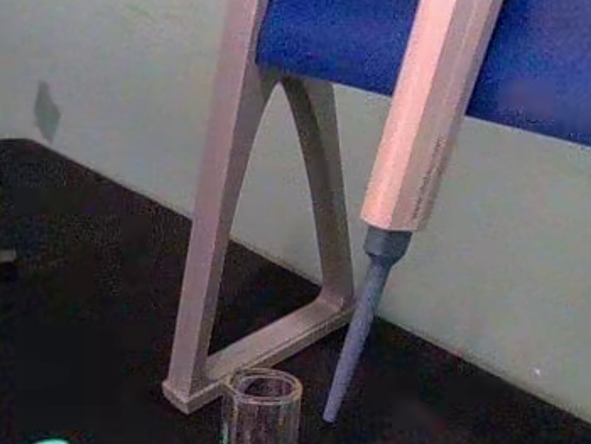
I need to know: is point <495, 419> nearer the camera than point <98, 191> is?
Answer:
yes
what is distance of point <360, 127> to the camera
I need it in inches.
Answer:
18.8
camera to point <482, 157> distance pls
I need it in inches.
Answer:
16.4
If I'm looking through this camera, how far away is point <98, 404>? I need it in inches.
Answer:
15.8
What is the depth value of point <461, 32>? I need it in inches.
Answer:
9.6
